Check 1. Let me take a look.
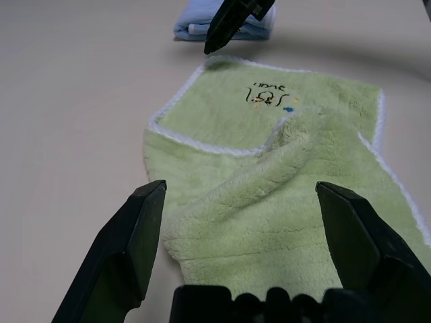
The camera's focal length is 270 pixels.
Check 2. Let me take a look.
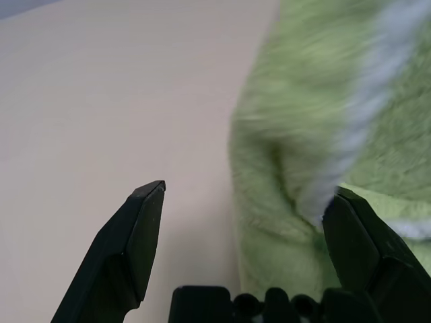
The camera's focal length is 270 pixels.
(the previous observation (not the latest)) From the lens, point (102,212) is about 236 mm away.
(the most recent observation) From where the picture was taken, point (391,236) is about 79 mm away.
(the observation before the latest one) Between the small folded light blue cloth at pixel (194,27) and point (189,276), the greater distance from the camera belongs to the small folded light blue cloth at pixel (194,27).
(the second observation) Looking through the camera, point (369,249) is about 77 mm away.
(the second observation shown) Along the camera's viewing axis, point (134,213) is 92 mm out.
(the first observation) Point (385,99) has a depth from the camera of 307 mm.
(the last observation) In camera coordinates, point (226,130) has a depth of 294 mm.
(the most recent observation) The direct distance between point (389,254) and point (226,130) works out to 233 mm.
